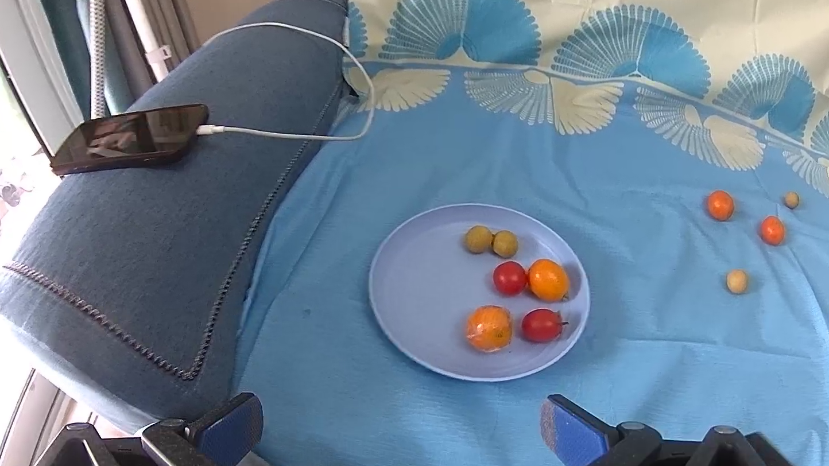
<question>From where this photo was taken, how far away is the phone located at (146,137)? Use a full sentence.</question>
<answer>The distance from the camera to the phone located at (146,137) is 0.306 m.</answer>
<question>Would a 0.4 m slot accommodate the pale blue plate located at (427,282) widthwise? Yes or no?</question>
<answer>yes</answer>
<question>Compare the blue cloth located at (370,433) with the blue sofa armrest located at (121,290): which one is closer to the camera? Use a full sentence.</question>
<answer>Comparing how far the blue cloth located at (370,433) and the blue sofa armrest located at (121,290) are from the camera, the nearer is the blue sofa armrest.</answer>
